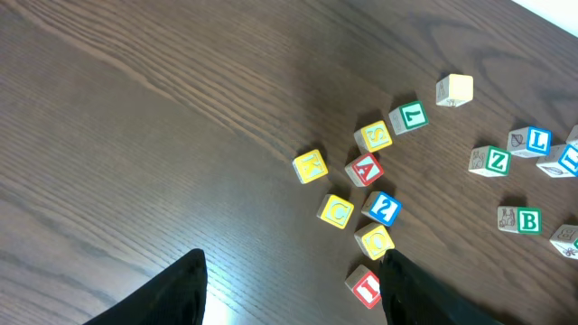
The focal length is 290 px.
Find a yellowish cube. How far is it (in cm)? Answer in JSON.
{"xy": [372, 136], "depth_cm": 33.8}
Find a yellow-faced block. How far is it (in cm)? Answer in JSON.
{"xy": [310, 166], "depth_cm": 32.9}
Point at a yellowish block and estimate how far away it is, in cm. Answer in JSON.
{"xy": [372, 236], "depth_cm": 32.7}
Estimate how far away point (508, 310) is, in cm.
36.2
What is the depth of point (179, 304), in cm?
7.4
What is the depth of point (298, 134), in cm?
36.2
